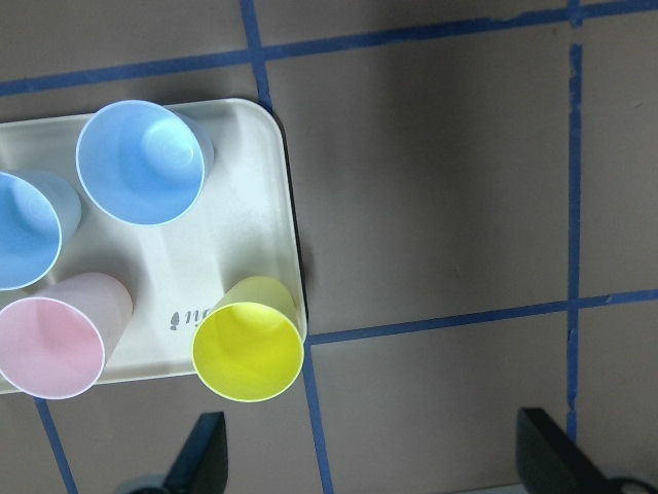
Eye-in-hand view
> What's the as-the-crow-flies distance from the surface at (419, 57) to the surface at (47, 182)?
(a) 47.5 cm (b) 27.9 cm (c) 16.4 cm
(b)
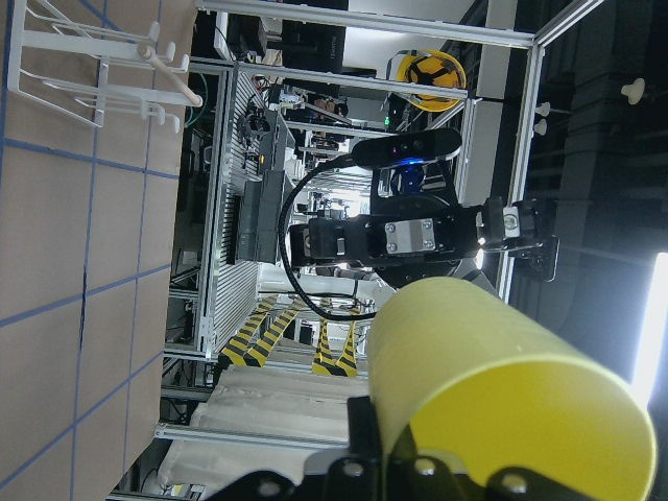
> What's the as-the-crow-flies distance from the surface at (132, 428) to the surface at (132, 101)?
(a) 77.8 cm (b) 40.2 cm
(a)
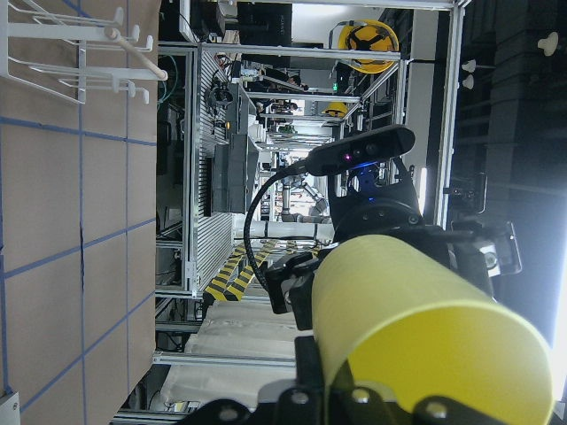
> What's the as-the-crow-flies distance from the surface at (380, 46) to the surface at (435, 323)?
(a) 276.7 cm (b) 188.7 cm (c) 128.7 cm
(b)
